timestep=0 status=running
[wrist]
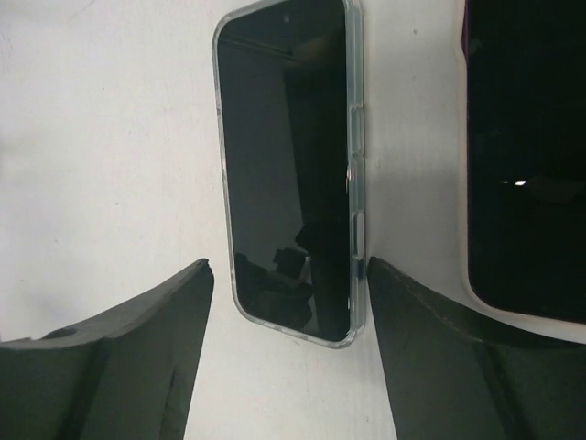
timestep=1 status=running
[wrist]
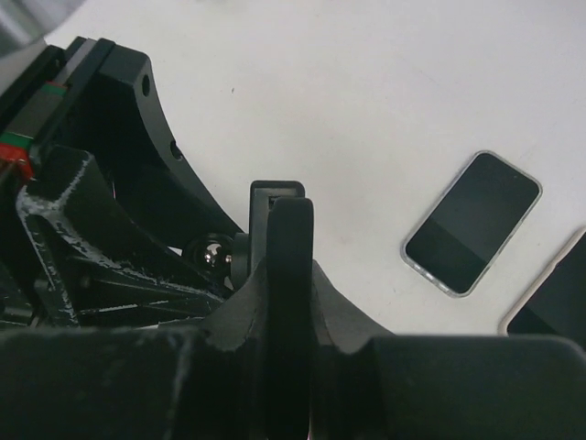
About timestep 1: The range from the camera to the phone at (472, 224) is 34.8 cm.
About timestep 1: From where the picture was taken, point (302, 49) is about 44.1 cm away.
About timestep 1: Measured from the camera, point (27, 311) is 12.7 cm away.
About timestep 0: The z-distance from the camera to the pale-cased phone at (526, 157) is 10.5 cm.
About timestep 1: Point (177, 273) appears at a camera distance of 15.4 cm.
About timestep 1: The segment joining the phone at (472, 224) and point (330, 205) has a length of 14.0 cm.
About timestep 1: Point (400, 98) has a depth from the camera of 40.9 cm.
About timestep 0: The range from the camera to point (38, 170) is 34.8 cm.
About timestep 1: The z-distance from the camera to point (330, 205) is 37.1 cm.
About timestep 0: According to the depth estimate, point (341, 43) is 13.3 cm from the camera.
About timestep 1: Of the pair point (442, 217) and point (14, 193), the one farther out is point (442, 217).
